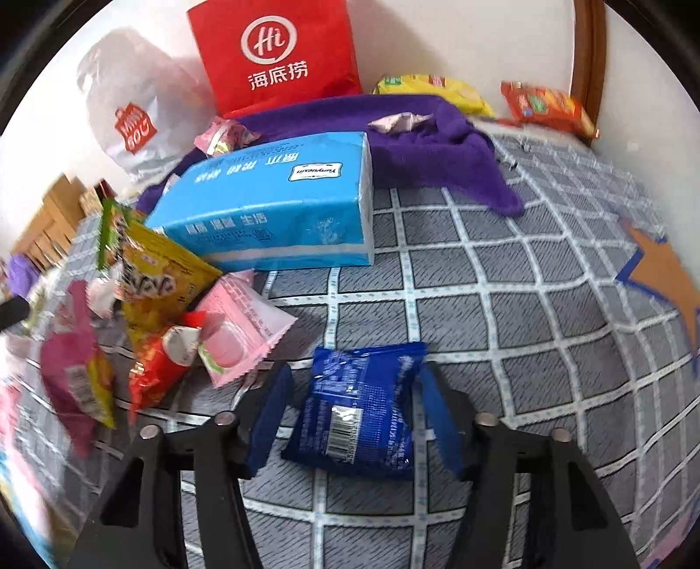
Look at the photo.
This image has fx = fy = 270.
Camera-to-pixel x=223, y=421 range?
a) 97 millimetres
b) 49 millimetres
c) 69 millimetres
c)
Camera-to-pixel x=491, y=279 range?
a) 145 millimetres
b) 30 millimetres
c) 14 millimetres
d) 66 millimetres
a)
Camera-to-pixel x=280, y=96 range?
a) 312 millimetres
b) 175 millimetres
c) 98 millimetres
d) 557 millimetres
a)
